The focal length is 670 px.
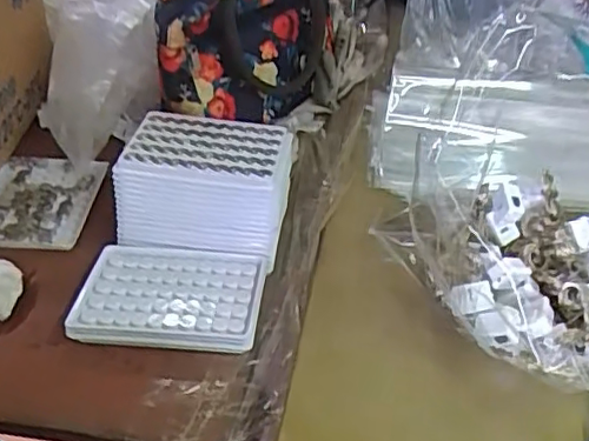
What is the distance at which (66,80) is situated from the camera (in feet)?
2.114

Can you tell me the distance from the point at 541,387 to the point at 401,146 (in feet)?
0.942

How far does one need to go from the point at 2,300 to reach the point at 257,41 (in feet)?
1.094

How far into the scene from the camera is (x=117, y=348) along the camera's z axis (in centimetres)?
49.3

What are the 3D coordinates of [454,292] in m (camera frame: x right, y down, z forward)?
(0.101, 0.045, 0.413)

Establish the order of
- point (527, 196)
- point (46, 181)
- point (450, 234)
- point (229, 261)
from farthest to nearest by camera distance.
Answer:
point (46, 181), point (229, 261), point (527, 196), point (450, 234)

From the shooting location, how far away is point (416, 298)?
0.485 m

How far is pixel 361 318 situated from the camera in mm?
475

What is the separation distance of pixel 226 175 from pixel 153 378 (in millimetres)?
159

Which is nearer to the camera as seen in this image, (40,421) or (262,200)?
(40,421)

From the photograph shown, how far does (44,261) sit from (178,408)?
185mm

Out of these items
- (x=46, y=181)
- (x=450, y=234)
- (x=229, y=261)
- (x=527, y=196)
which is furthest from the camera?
(x=46, y=181)

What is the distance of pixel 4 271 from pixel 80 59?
218 millimetres

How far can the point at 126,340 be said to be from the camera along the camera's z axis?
1.599 ft

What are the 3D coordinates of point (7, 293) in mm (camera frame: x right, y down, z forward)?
(-206, 53, 509)

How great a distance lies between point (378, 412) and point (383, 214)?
0.185 m

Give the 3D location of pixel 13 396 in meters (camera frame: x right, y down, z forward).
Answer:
(-0.181, 0.115, 0.456)

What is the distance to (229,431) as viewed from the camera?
439mm

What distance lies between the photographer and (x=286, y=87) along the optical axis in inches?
26.95

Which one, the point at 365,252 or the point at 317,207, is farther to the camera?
the point at 317,207

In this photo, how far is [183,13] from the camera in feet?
1.937

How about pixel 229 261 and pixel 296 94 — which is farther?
pixel 296 94

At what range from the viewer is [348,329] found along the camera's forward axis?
0.470m
